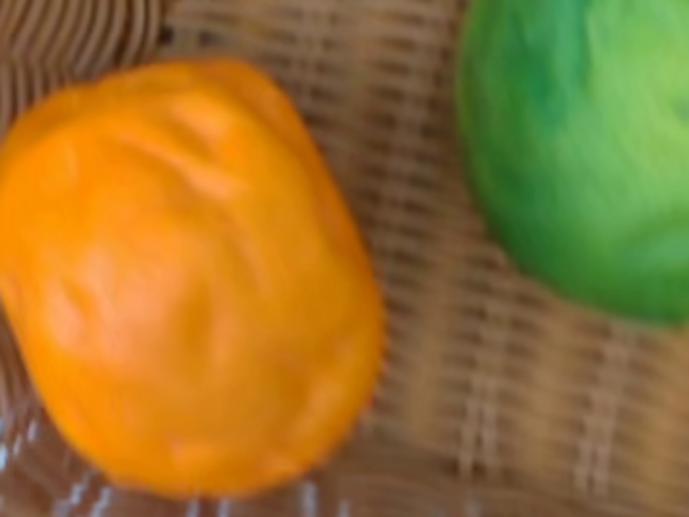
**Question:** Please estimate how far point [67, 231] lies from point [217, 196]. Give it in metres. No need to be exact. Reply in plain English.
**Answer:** The distance separating point [67, 231] and point [217, 196] is roughly 0.02 metres.

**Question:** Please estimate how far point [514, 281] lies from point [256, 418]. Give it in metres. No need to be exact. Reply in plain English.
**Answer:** The distance separating point [514, 281] and point [256, 418] is roughly 0.08 metres.

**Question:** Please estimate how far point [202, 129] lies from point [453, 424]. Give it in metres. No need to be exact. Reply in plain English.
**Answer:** The distance separating point [202, 129] and point [453, 424] is roughly 0.10 metres.

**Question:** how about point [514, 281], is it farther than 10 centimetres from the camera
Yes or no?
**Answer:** Yes.

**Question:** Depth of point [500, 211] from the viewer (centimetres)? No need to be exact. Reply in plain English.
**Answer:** From the lens, point [500, 211] is about 20 centimetres away.

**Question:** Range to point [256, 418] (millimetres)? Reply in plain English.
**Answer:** From where the picture was taken, point [256, 418] is about 177 millimetres away.

